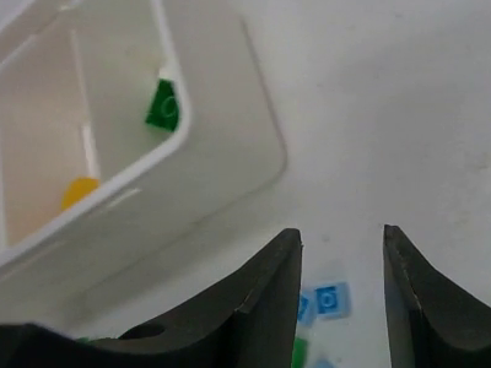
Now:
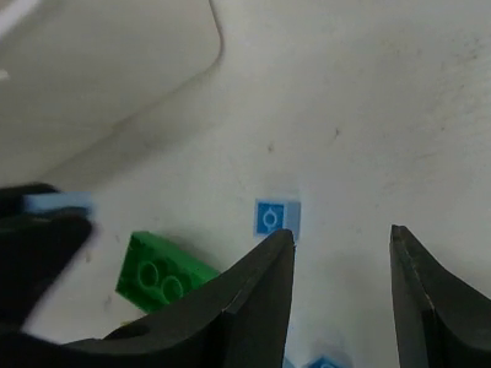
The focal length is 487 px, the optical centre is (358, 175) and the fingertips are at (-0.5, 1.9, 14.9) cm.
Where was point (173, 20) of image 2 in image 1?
[255, 144]
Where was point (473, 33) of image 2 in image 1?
[481, 149]
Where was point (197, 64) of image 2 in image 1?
[266, 174]
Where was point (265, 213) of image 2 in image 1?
[322, 296]
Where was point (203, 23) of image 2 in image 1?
[271, 142]
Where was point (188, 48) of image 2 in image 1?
[260, 162]
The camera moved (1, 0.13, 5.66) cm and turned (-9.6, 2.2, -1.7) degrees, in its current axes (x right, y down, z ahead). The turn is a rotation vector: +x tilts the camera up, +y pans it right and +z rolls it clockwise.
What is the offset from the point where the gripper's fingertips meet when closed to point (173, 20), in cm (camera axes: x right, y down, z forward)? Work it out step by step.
In image 1: (255, 144)
Lens distortion: small
With the camera's turn undone = (255, 144) rotated by (9.6, -2.2, 1.7) degrees = (235, 56)
Disparity in x = 235 - 173 = 62 px
Pixels from centre = 235 - 358 = -123 px
Depth = (focal length * move right - pixels from centre * move ahead) / disparity = (487 * 1 - (-123) * 5.66) / 62 = (487 - (-696.18)) / 62 = 1183.18 / 62 = 19.1 cm
Right of the camera = (x - centre x) * depth / focal length = (173 - 358) * 19.1 / 487 = -7.3 cm
Down from the camera = (y - centre y) * depth / focal length = (20 - 175) * 19.1 / 487 = -6.1 cm
Offset = (right, down, depth) - fingertips = (-7.3, -6.1, 19.1) - (-0.5, 1.9, 14.9) = (-6.8, -8.0, 4.2) cm
Would the fingertips close on that exact spot? no
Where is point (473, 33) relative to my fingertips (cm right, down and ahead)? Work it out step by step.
In image 1: (481, 149)
Lens distortion: small
With the camera's turn undone = (481, 149) rotated by (9.6, -2.2, 1.7) degrees = (466, 70)
Disparity in y = 70 - 33 = 37 px
Pixels from centre = 70 - 175 = -105 px
Depth = (focal length * move down - pixels from centre * move ahead) / disparity = (487 * 0.13 - (-105) * 5.66) / 37 = (63.31 - (-594.3)) / 37 = 657.61 / 37 = 17.8 cm
Right of the camera = (x - centre x) * depth / focal length = (473 - 358) * 17.8 / 487 = 4.2 cm
Down from the camera = (y - centre y) * depth / focal length = (33 - 175) * 17.8 / 487 = -5.2 cm
Offset = (right, down, depth) - fingertips = (4.2, -5.2, 17.8) - (-0.5, 1.9, 14.9) = (4.7, -7.1, 2.9) cm
Would the fingertips close on that exact spot? no
